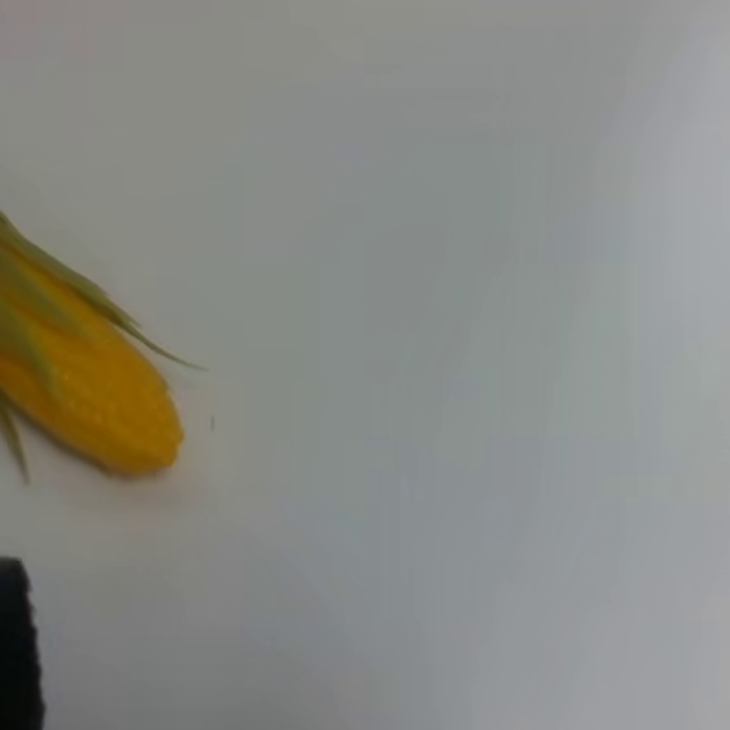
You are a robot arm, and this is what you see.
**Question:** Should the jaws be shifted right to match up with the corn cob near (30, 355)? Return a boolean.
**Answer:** false

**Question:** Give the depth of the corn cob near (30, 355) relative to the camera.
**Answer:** ~381 mm

